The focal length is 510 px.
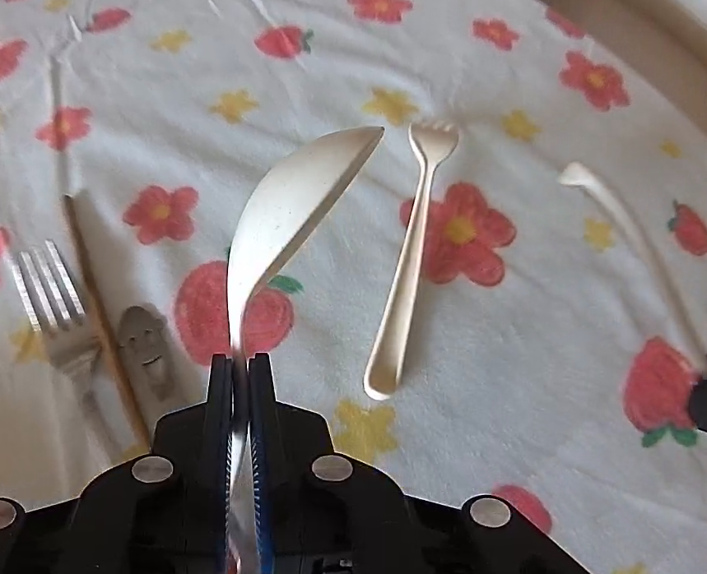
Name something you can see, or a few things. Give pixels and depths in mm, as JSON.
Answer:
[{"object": "wide round bowl", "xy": [290, 201], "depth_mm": 132}]

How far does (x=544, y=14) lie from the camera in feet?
1.069

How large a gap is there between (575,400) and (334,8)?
0.910 ft

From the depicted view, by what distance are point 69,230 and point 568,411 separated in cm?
23.9

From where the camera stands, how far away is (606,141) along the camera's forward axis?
0.267 meters

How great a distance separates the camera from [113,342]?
19.1 cm

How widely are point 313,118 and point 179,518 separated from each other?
8.76 inches

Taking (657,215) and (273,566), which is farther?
(657,215)

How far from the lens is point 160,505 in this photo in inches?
2.93

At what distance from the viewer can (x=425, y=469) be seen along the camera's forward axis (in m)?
0.181

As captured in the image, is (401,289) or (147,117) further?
(147,117)

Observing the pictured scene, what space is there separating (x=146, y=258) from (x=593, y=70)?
307mm

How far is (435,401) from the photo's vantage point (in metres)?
0.193

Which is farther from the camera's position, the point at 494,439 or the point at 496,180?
the point at 496,180

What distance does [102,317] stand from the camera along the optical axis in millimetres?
194

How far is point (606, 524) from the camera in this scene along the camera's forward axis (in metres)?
0.174

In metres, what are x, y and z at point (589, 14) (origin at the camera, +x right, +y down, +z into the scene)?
(0.753, -0.768, 1.238)

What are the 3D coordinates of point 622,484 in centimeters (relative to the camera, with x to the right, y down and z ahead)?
(11.8, 8.3, 18.1)
